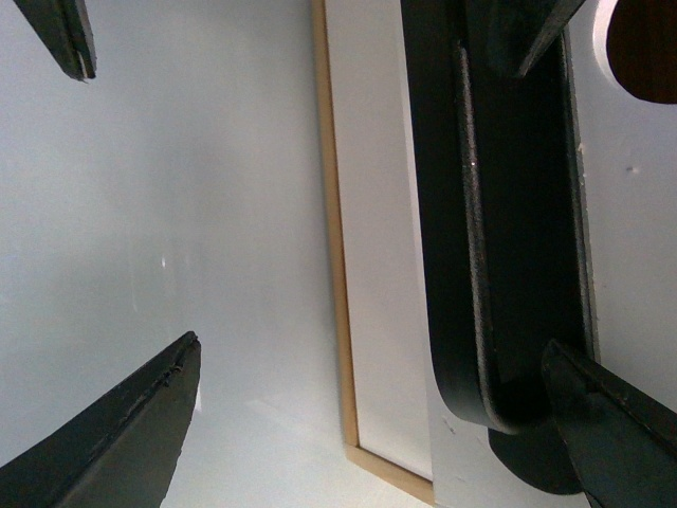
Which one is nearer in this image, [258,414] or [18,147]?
[18,147]

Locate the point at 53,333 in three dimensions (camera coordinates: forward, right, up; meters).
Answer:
(0.171, -0.117, -0.031)

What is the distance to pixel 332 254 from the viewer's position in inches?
9.94

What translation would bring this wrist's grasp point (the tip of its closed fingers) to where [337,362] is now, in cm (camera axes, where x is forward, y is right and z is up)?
(16.0, -0.8, -4.1)

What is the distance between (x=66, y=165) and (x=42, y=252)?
3.7 cm

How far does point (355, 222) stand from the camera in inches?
9.10

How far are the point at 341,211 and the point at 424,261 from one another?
0.151 meters

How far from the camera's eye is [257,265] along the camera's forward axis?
0.751 feet

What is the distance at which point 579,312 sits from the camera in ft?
0.316

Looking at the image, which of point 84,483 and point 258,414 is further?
point 258,414

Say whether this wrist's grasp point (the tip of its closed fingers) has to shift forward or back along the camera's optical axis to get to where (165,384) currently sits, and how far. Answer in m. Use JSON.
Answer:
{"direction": "back", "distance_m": 0.020}

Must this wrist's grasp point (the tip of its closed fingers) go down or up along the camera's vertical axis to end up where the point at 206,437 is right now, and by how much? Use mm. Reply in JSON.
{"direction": "down", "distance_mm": 67}

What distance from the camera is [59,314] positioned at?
17.2 cm

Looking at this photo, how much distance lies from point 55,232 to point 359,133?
14.8cm

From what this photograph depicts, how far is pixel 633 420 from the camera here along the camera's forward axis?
7.3cm

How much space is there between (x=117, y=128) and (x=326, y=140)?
11.0cm

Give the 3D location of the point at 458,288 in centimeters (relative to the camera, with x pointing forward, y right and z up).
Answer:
(8.6, 2.4, -0.6)

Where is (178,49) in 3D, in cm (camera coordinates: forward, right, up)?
(20.5, -7.9, 10.3)

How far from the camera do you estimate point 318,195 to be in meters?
0.255

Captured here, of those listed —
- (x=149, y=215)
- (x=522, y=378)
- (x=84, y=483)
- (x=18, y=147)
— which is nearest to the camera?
(x=84, y=483)

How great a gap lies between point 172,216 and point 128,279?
0.036 m

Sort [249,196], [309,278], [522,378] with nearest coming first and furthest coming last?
[522,378], [249,196], [309,278]

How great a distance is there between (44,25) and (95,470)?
0.080m

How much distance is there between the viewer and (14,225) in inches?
6.43

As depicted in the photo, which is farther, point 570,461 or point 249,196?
point 249,196

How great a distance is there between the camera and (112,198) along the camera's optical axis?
0.608 ft

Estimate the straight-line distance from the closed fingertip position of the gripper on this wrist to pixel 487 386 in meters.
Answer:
0.027
